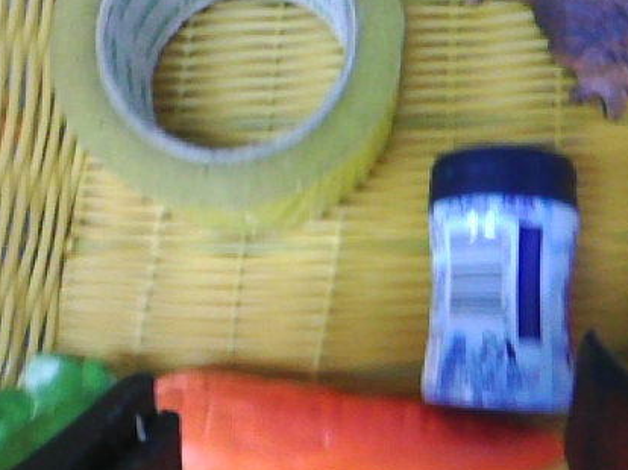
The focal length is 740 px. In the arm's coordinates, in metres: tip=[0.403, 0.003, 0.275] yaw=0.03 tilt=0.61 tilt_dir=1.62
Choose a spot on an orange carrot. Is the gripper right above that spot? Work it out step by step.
Orange carrot: pixel (346, 441)
Spot straight below the gripper: (378, 415)
Error right in the image: about -0.010 m
Error up in the image: about -0.007 m
Image right, in the arm's axes = (cos(yaw), sin(yaw)) = (cos(0.03), sin(0.03)) = (1.000, 0.030)
Image up, in the arm's axes = (-sin(yaw), cos(yaw)) = (-0.030, 1.000)
Move = error right * image right + error up * image up = -0.010 * (1.000, 0.030) + (-0.007) * (-0.030, 1.000) = (-0.010, -0.007) m
Target = tip + move = (0.403, 0.003) + (-0.010, -0.007) = (0.393, -0.004) m
Length of the move = sqrt((-0.010)^2 + (-0.007)^2) = 0.012 m
Lined up (within 0.02 m)? 0.012 < 0.02, so yes
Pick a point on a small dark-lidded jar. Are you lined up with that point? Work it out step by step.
Small dark-lidded jar: pixel (499, 282)
Spot straight below the gripper: (378, 415)
Error right in the image: about 0.037 m
Error up in the image: about 0.038 m
Image right, in the arm's axes = (cos(yaw), sin(yaw)) = (cos(0.03), sin(0.03)) = (1.000, 0.030)
Image up, in the arm's axes = (-sin(yaw), cos(yaw)) = (-0.030, 1.000)
Move = error right * image right + error up * image up = 0.037 * (1.000, 0.030) + 0.038 * (-0.030, 1.000) = (0.036, 0.039) m
Target = tip + move = (0.403, 0.003) + (0.036, 0.039) = (0.439, 0.042) m
Length of the move = sqrt(0.036^2 + 0.039^2) = 0.053 m
Lined up (within 0.02 m)? 0.053 >= 0.02, so no
